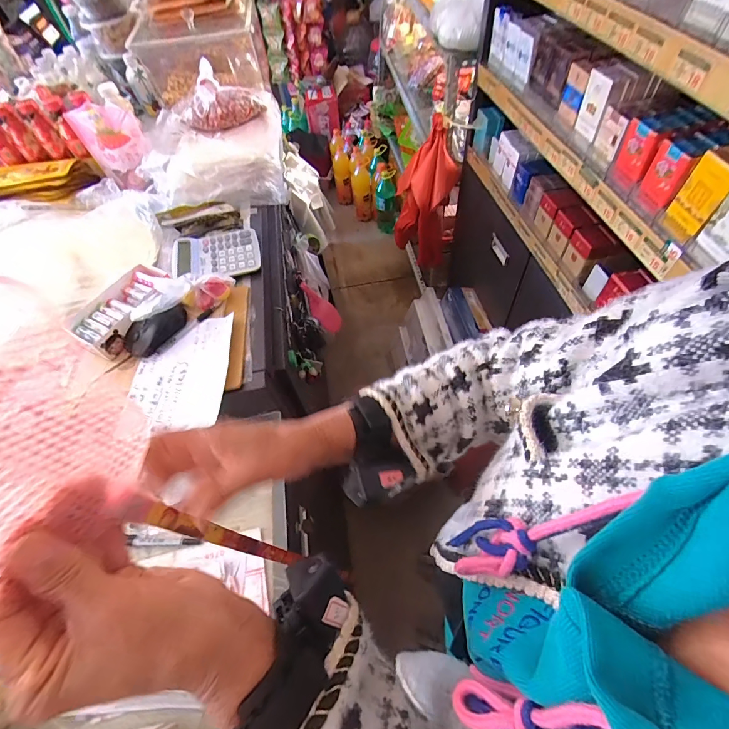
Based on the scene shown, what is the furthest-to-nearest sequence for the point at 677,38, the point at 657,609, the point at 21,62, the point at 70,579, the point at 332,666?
the point at 21,62, the point at 677,38, the point at 332,666, the point at 70,579, the point at 657,609

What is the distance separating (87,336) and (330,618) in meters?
0.595

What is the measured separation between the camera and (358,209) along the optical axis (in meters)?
2.056

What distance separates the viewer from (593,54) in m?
0.600

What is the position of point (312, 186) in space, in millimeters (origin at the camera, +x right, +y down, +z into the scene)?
(-179, -614, 1288)

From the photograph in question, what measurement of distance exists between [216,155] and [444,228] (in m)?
0.852

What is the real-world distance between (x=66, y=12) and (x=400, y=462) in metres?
1.512

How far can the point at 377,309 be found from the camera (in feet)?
5.815

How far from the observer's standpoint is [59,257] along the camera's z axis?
698 millimetres

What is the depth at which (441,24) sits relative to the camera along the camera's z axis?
0.869 m

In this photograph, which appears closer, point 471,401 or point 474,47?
point 471,401

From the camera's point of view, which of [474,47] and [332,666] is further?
[474,47]

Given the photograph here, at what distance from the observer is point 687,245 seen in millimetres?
483

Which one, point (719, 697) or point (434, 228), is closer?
point (719, 697)

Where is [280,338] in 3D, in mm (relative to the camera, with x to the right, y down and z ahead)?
(-152, -47, 672)

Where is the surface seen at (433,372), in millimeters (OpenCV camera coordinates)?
(69, 8, 370)

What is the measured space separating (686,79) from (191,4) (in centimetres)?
105.0

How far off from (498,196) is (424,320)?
479mm

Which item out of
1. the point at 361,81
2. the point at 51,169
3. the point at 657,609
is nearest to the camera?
the point at 657,609

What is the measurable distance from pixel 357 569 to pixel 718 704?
44.69 inches

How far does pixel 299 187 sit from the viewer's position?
46.43 inches

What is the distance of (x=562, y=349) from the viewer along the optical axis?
287mm

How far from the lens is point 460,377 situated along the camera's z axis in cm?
35.5
